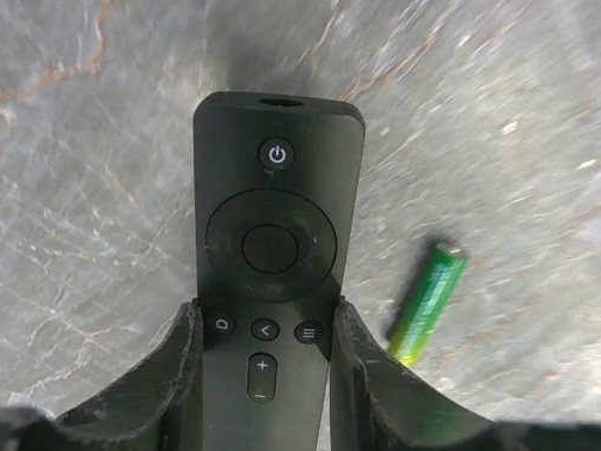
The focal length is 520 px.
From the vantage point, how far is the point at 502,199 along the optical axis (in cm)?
15.4

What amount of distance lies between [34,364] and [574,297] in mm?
189

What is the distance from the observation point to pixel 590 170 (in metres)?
0.150

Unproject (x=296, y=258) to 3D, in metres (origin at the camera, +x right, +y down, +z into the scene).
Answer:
(-0.001, 0.009, 0.132)

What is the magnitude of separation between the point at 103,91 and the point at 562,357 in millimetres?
171

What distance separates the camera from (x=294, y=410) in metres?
0.158

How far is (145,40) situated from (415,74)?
0.071 meters

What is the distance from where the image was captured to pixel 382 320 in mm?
173

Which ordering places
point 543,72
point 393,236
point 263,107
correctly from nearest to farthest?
point 263,107
point 543,72
point 393,236

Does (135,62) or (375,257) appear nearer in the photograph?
(135,62)

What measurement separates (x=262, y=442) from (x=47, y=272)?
0.090 meters

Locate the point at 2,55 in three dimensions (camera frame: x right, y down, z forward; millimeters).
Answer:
(-80, -45, 136)

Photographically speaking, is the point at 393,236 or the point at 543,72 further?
the point at 393,236

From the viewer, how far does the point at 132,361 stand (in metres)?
0.181

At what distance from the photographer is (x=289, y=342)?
5.73 inches

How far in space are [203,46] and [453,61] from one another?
65mm

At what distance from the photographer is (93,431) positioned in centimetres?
6.2

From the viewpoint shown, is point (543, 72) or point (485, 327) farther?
point (485, 327)

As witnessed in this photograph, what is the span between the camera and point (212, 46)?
135 millimetres

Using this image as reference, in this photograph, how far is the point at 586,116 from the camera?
0.143 metres

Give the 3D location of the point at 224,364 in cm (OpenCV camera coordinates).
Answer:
(-2.3, 4.1, 15.0)

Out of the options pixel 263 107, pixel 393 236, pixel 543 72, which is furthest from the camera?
pixel 393 236

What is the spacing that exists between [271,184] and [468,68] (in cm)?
6.1
